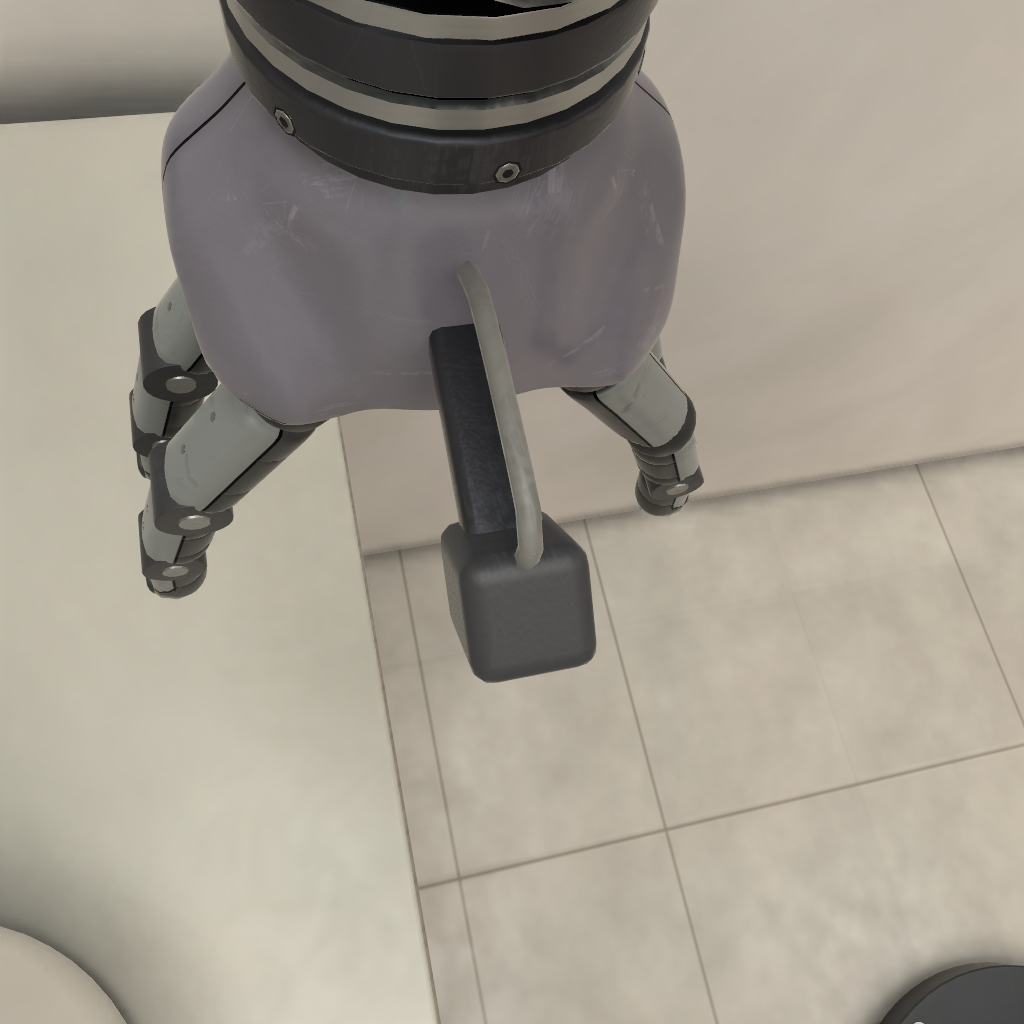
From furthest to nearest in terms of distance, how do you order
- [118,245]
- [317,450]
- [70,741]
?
[118,245]
[317,450]
[70,741]

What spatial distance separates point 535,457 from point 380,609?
36.2 cm

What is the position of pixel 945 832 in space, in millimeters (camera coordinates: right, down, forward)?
(637, 471, 1306)

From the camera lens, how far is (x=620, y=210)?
0.15m

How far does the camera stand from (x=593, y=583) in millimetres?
1390

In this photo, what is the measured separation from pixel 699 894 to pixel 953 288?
0.85 metres

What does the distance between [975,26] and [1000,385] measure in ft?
2.53

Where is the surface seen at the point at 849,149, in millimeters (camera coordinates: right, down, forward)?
(274, -294, 721)

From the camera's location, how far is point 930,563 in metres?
1.47

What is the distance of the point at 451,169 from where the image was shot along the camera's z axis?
116 mm

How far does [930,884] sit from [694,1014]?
0.39 meters

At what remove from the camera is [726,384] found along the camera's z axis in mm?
1079

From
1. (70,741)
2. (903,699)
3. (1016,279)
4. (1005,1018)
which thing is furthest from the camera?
(903,699)

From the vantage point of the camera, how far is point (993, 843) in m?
1.31

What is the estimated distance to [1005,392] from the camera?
4.298 feet

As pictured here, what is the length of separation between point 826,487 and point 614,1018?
877 millimetres

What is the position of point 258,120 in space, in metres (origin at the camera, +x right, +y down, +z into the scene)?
(-0.037, -0.057, 0.129)

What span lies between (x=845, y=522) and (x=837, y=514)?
0.060ft

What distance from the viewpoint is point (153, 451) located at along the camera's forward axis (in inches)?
8.08

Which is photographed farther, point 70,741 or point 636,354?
point 70,741

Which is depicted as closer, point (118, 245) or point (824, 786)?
point (118, 245)

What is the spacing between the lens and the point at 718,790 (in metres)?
1.29
